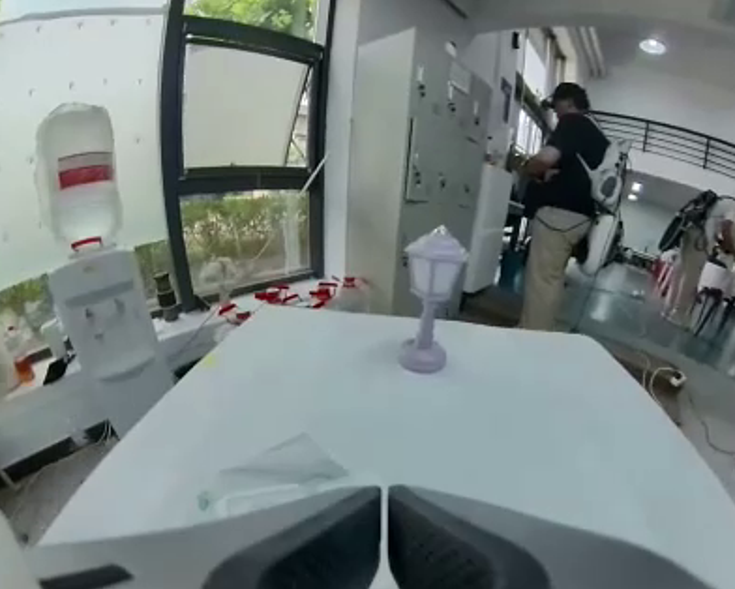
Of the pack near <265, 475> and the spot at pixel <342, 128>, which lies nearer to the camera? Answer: The pack near <265, 475>.
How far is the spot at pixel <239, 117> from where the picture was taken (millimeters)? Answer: Roughly 1500mm.
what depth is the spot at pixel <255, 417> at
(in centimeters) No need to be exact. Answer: Roughly 28cm.
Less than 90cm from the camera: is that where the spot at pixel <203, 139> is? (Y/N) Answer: N.
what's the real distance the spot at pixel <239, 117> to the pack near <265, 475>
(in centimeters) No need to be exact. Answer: Roughly 190cm.
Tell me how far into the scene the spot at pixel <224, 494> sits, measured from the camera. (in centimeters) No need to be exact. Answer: Roughly 16cm.
